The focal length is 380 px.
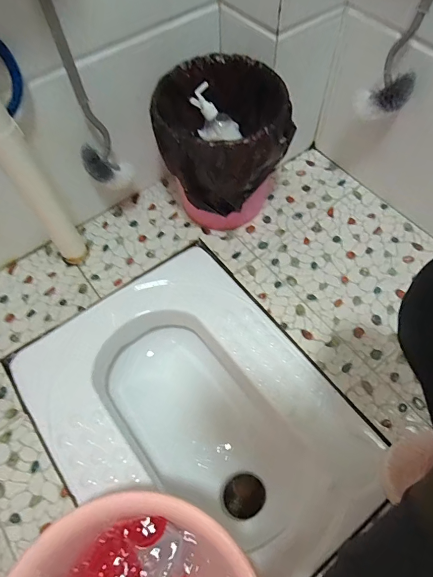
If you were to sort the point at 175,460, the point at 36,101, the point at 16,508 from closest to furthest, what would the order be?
1. the point at 16,508
2. the point at 36,101
3. the point at 175,460

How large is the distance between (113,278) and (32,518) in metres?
0.417

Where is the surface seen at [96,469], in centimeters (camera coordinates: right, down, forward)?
(-19.0, 28.7, 58.3)

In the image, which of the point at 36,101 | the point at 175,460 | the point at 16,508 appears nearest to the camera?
the point at 16,508

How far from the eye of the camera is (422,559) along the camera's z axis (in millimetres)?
254

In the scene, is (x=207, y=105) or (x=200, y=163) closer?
(x=200, y=163)

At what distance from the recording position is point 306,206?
2.706ft

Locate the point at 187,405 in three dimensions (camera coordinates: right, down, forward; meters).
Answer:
(-0.057, 0.237, 0.745)

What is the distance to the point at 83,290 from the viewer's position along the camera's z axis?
2.411 ft

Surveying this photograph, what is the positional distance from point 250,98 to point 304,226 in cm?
26.4

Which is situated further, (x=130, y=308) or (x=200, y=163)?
(x=130, y=308)

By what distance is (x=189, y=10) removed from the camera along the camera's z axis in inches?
26.03

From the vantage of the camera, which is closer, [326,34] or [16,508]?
[16,508]

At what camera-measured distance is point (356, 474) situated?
1.882 feet

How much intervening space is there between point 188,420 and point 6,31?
680 mm

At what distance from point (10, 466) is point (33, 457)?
0.034m

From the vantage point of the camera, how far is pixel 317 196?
83.7 centimetres

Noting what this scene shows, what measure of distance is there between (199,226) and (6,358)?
1.462 ft

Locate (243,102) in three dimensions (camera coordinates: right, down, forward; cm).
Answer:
(5.0, -34.2, 71.7)

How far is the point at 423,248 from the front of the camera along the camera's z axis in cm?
76.0

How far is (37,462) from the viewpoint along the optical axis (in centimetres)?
57.6

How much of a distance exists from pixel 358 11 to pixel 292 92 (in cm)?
20.4

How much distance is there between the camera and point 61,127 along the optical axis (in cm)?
67.1
